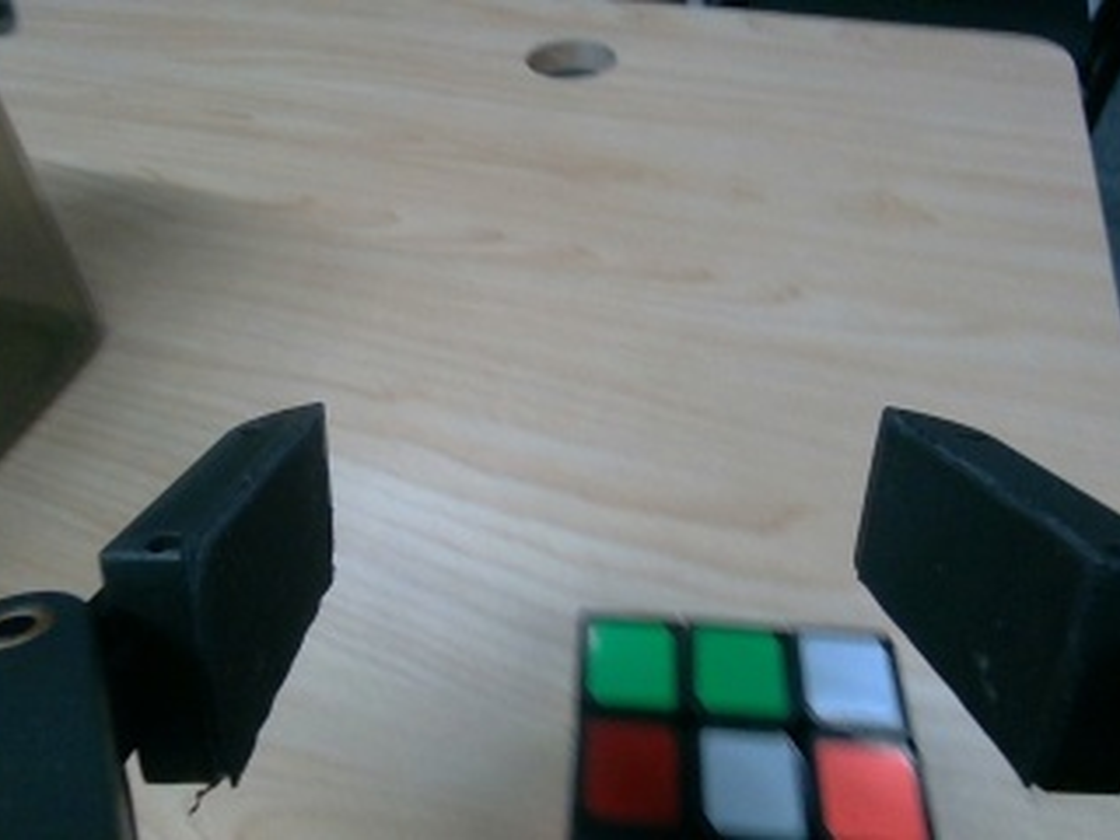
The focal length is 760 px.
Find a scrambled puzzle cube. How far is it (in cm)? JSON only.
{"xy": [747, 743], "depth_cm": 12.4}
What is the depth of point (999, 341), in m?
0.259
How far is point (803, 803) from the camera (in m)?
0.118
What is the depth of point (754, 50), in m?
0.413
